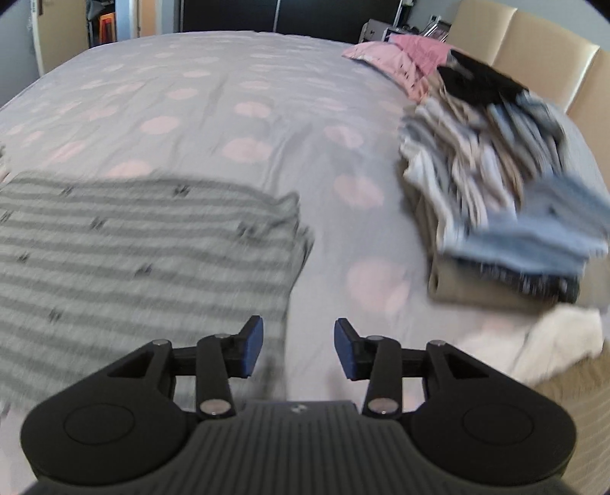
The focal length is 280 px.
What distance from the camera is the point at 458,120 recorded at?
24.9 centimetres

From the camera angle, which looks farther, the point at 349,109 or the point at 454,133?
the point at 349,109

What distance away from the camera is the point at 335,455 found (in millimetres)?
43

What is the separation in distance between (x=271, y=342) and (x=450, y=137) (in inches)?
10.86

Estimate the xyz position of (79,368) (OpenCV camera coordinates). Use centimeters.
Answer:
(-17.2, 8.6, 16.0)

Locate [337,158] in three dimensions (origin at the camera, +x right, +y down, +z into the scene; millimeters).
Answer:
(57, -152, 413)

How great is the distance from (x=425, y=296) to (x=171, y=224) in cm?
27.3

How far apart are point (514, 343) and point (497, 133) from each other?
0.213 m

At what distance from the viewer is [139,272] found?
0.220 metres

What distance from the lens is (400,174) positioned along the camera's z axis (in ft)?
1.354

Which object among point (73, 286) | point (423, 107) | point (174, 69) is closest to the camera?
point (73, 286)

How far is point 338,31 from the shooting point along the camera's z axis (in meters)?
1.397

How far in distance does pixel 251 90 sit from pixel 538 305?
63.2 centimetres

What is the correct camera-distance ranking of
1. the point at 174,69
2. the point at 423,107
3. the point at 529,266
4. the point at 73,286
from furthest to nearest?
1. the point at 174,69
2. the point at 423,107
3. the point at 529,266
4. the point at 73,286

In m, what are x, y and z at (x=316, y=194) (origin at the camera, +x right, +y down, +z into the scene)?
(0.020, -0.081, 0.354)

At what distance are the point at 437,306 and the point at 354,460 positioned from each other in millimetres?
281

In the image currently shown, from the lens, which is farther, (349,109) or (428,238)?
(349,109)

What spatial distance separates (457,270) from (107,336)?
0.339 m

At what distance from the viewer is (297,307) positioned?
25.7 centimetres

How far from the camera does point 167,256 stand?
0.771 feet

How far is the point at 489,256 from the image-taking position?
0.249 m

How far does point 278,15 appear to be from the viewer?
1325 mm

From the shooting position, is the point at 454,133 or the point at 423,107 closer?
the point at 454,133
